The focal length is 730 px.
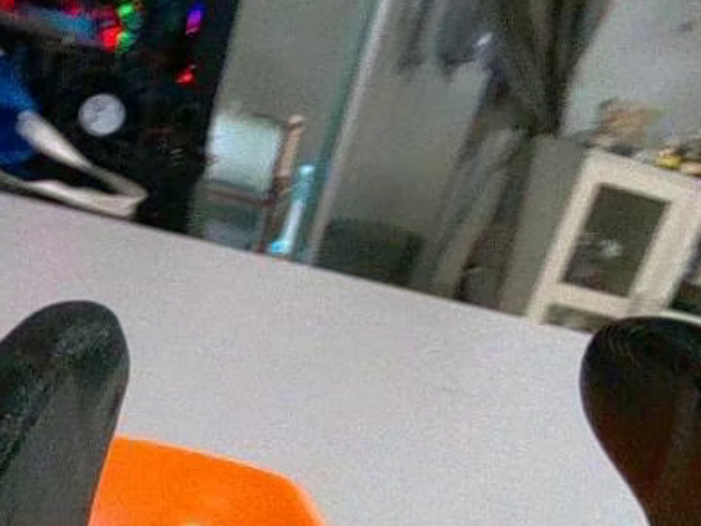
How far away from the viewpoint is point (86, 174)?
0.73 m

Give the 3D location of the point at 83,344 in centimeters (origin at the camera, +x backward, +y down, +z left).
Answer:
(-8.2, 0.9, 3.1)

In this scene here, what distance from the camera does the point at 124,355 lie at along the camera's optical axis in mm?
99

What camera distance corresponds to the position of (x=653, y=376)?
0.09m

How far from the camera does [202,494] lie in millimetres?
202

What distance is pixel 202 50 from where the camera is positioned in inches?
40.42

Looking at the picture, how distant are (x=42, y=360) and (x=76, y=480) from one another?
0.01 meters

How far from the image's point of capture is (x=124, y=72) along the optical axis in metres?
0.87

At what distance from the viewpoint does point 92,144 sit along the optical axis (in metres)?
0.86

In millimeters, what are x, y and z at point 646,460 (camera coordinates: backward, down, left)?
(-92, 25, -37)

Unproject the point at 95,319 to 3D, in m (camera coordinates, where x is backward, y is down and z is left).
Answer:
(-0.089, 0.007, 0.032)

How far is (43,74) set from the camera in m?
0.84

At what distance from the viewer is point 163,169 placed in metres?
0.93
